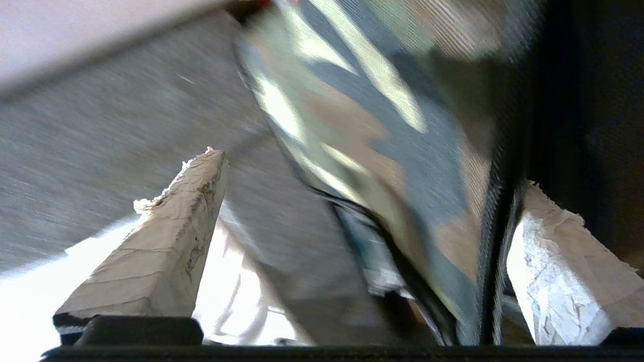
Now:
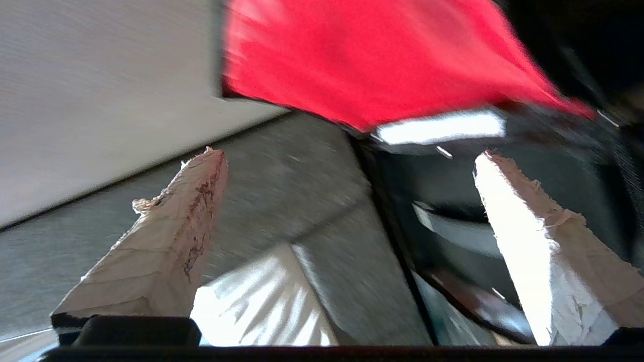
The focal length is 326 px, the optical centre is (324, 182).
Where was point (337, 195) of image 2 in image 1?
[245, 122]
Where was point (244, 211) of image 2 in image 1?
[132, 148]
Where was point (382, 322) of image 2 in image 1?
[307, 251]
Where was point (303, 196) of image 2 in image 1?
[204, 125]
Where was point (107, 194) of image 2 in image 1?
out of view
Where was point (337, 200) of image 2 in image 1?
[245, 127]
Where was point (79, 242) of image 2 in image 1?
out of view
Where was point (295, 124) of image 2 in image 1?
[183, 38]
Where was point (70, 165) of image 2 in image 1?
out of view
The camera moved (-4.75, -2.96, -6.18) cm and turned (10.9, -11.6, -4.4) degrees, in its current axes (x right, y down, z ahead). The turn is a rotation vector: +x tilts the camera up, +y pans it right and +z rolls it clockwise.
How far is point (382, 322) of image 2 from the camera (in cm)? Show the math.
In image 1: (307, 251)
Lens distortion: small
Corrected for the turn = (307, 251) rotated by (-10.9, 11.6, 4.4) degrees = (366, 321)
Disparity in x = 366 - 382 = -16 px
Pixels from centre = 366 - 324 = 42 px
Depth = (focal length * move right - pixels from centre * move ahead) / disparity = (326 * (-4.75) - 42 * (-6.18)) / (-16) = (-1548.5 - (-259.56)) / (-16) = -1288.94 / (-16) = 80.6 cm
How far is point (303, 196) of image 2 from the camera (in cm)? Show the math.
In image 1: (204, 125)
Lens distortion: small
Corrected for the turn = (204, 125) rotated by (-10.9, 11.6, 4.4) degrees = (278, 183)
Disparity in x = 278 - 303 = -25 px
Pixels from centre = 278 - 324 = -46 px
Depth = (focal length * move right - pixels from centre * move ahead) / disparity = (326 * (-4.75) - (-46) * (-6.18)) / (-25) = (-1548.5 - 284.28) / (-25) = -1832.78 / (-25) = 73.3 cm
